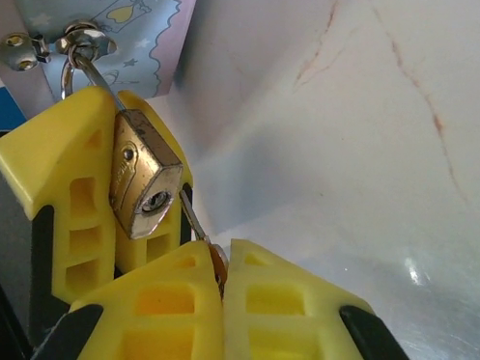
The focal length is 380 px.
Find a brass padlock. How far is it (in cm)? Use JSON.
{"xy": [148, 169], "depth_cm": 10.1}
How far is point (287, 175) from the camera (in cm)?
13.4
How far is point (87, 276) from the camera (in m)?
0.11
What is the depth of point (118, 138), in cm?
11.0
